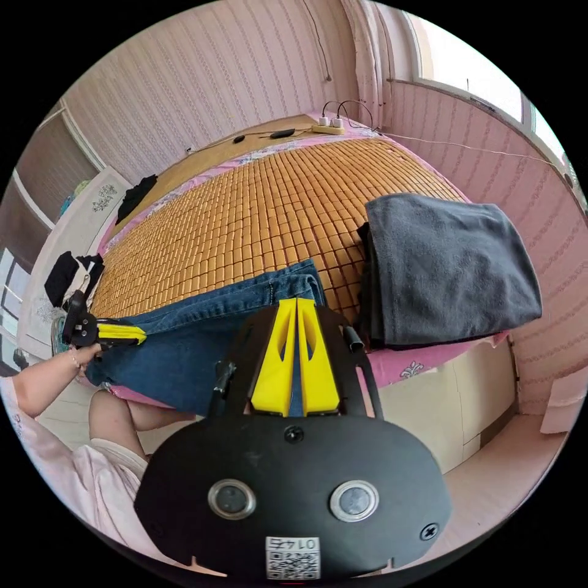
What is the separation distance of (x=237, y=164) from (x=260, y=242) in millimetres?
679

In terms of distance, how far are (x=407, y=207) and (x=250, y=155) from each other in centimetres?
93.8

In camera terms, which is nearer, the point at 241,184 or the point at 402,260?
the point at 402,260

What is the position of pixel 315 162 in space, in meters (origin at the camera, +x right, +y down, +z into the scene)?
(0.082, -0.545, 0.556)

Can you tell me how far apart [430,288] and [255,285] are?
1.004ft

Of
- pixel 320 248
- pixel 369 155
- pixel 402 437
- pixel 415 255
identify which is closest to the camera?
pixel 402 437

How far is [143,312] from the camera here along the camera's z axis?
1.468 ft

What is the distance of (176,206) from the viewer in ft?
2.251

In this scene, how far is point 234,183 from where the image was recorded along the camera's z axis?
0.618 metres

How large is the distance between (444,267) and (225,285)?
0.431 metres

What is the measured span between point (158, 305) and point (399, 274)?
61.1cm

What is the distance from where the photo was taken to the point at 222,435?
1.70 inches

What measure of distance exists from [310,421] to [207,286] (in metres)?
0.439

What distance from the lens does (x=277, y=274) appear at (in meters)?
0.347

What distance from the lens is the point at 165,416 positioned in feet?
1.982

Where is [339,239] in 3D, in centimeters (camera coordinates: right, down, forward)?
(10.1, -13.7, 37.1)

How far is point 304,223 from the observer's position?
0.414 meters

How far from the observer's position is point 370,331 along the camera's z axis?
24.5 centimetres

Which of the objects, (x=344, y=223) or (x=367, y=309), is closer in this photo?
(x=367, y=309)

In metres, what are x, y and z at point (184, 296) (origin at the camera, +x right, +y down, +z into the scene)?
(-0.301, -0.012, 0.417)

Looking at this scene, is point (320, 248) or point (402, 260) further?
point (320, 248)

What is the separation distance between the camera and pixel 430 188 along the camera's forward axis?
39.9 centimetres

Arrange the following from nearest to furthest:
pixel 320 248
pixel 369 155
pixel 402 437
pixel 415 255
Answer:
1. pixel 402 437
2. pixel 415 255
3. pixel 320 248
4. pixel 369 155
